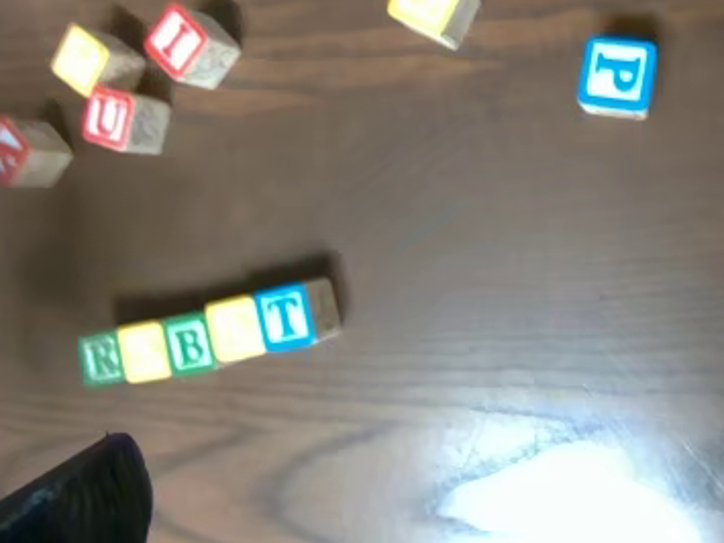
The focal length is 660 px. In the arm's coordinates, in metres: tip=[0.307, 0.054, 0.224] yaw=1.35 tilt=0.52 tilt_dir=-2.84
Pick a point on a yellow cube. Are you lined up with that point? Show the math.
Yellow cube: at (435, 3)
Going straight down, the gripper lands at: (597, 304)
Offset right in the image ≈ -0.071 m
Offset up in the image ≈ 0.142 m
Image right, in the arm's axes = (cos(yaw), sin(yaw)) = (cos(1.35), sin(1.35)) = (0.219, 0.976)
Image up, in the arm's axes = (-sin(yaw), cos(yaw)) = (-0.976, 0.219)
Move = offset right * image right + offset up * image up = -0.071 * (0.219, 0.976) + 0.142 * (-0.976, 0.219) = (-0.154, -0.038) m
Goal = tip + move = (0.307, 0.054) + (-0.154, -0.038) = (0.153, 0.016) m
Length of the move = sqrt((-0.154)^2 + (-0.038)^2) = 0.159 m
Lined up (within 0.02 m)? 0.159 >= 0.02, so no
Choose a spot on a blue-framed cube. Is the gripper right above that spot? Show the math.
Blue-framed cube: at (621, 62)
Going straight down, the gripper lands at: (597, 304)
Offset right in the image ≈ 0.014 m
Offset up in the image ≈ 0.109 m
Image right, in the arm's axes = (cos(yaw), sin(yaw)) = (cos(1.35), sin(1.35)) = (0.219, 0.976)
Image up, in the arm's axes = (-sin(yaw), cos(yaw)) = (-0.976, 0.219)
Move = offset right * image right + offset up * image up = 0.014 * (0.219, 0.976) + 0.109 * (-0.976, 0.219) = (-0.103, 0.038) m
Goal = tip + move = (0.307, 0.054) + (-0.103, 0.038) = (0.204, 0.092) m
Length of the move = sqrt((-0.103)^2 + 0.038^2) = 0.110 m
Lined up (within 0.02 m)? 0.110 >= 0.02, so no
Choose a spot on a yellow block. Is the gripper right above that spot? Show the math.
Yellow block: at (139, 337)
Going straight down, the gripper lands at: (597, 304)
Offset right in the image ≈ -0.244 m
Offset up in the image ≈ -0.023 m
Image right, in the arm's axes = (cos(yaw), sin(yaw)) = (cos(1.35), sin(1.35)) = (0.219, 0.976)
Image up, in the arm's axes = (-sin(yaw), cos(yaw)) = (-0.976, 0.219)
Move = offset right * image right + offset up * image up = -0.244 * (0.219, 0.976) + (-0.023) * (-0.976, 0.219) = (-0.031, -0.243) m
Goal = tip + move = (0.307, 0.054) + (-0.031, -0.243) = (0.276, -0.189) m
Length of the move = sqrt((-0.031)^2 + (-0.243)^2) = 0.245 m
Lined up (within 0.02 m)? 0.245 >= 0.02, so no
